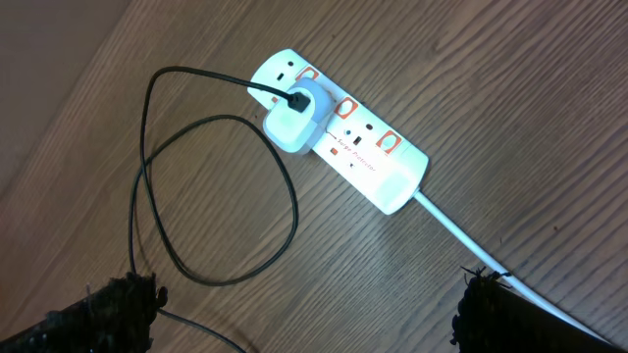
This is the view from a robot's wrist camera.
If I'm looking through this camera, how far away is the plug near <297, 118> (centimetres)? 29.0 cm.
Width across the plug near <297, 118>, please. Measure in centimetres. 6.7 cm.
